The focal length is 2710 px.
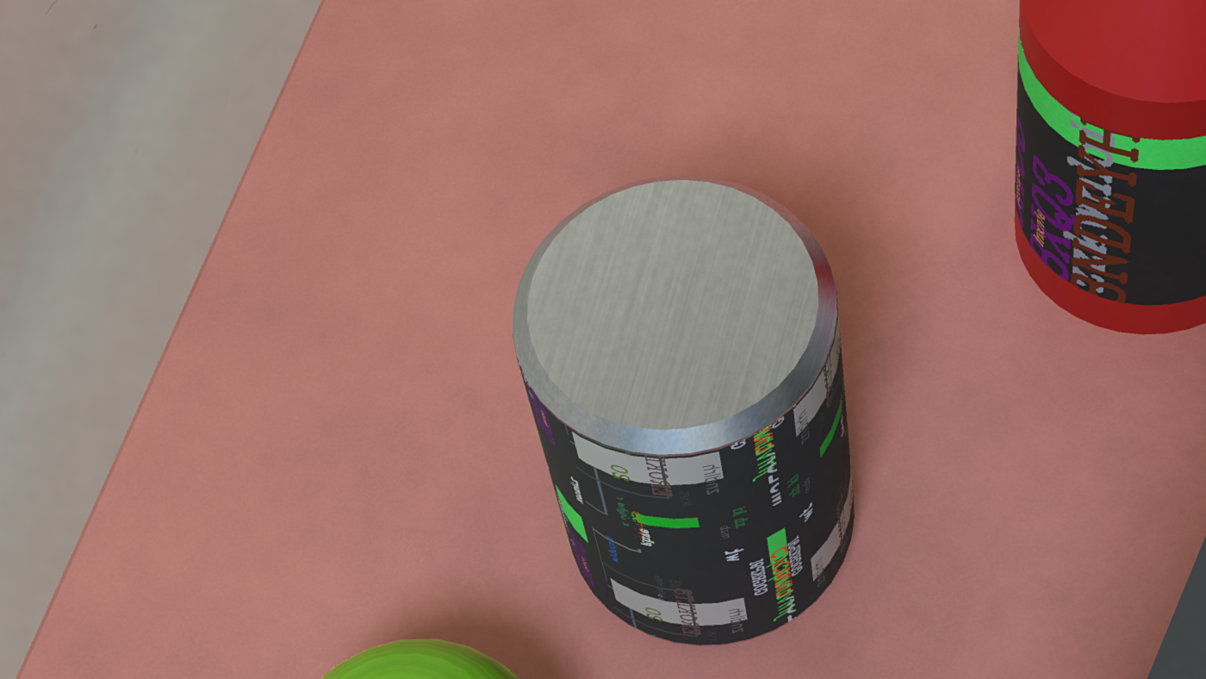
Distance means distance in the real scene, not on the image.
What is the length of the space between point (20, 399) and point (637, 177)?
0.191 meters

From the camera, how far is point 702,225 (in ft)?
2.032

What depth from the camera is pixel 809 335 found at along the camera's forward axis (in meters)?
0.601

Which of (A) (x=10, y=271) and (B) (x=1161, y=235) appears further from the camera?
(A) (x=10, y=271)

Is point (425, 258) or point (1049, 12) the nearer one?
point (1049, 12)

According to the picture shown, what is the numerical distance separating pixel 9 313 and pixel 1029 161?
290 millimetres

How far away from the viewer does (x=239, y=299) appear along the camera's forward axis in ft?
2.482

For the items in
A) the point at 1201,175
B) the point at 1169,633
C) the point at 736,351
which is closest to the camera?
the point at 1169,633

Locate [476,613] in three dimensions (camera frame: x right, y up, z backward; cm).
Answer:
(-3.3, -7.1, -69.8)

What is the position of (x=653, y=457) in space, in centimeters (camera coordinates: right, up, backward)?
(1.1, -2.6, -59.6)

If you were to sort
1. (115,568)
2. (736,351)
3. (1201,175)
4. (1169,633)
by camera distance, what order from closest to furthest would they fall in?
1. (1169,633)
2. (736,351)
3. (1201,175)
4. (115,568)

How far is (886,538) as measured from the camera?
0.695 meters

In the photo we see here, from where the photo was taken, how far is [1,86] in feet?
2.412

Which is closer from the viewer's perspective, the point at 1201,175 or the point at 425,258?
the point at 1201,175

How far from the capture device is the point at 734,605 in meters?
0.662

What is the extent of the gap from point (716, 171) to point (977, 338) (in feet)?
0.297

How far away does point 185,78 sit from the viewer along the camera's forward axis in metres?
0.848

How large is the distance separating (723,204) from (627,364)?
0.047 m

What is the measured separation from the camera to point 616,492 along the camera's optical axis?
2.024ft

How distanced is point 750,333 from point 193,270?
328 mm

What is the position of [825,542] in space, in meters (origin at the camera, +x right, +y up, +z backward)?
(0.055, -0.050, -0.665)

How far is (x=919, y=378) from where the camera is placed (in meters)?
0.718

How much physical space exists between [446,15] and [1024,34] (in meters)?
0.210
